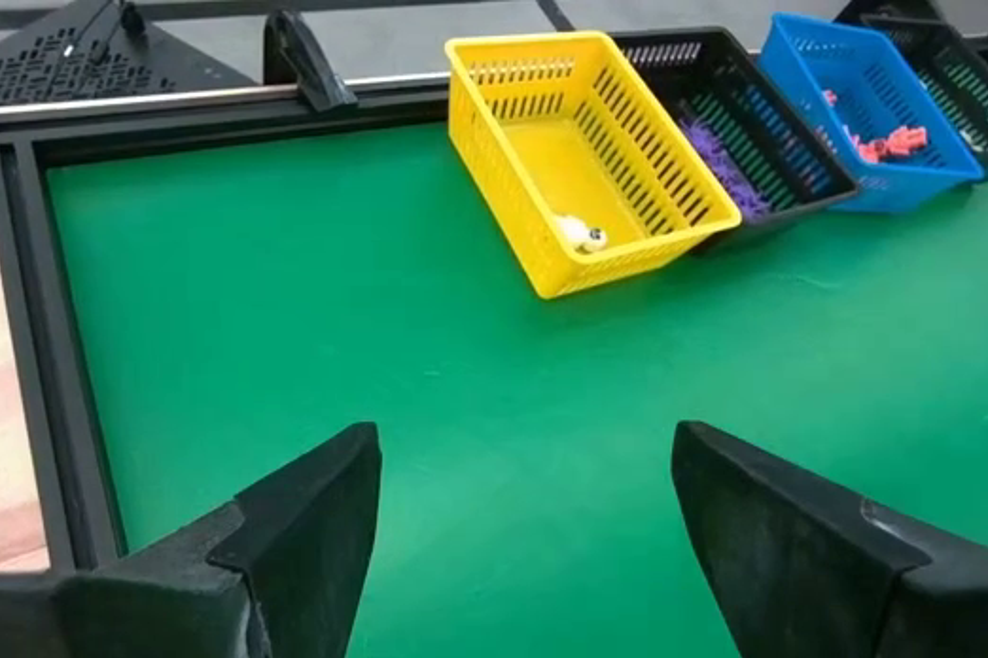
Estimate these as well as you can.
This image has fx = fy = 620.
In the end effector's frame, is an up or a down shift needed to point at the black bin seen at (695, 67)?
up
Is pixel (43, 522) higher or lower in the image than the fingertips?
lower
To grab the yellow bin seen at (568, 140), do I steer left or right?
right
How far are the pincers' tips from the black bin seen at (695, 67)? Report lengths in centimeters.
about 40.4 centimeters
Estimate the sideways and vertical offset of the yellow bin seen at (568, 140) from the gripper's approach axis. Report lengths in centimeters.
right by 5.1 centimeters / up by 4.6 centimeters
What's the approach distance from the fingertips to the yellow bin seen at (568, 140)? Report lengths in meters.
about 0.310 meters
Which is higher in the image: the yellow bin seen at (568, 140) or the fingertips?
the yellow bin seen at (568, 140)
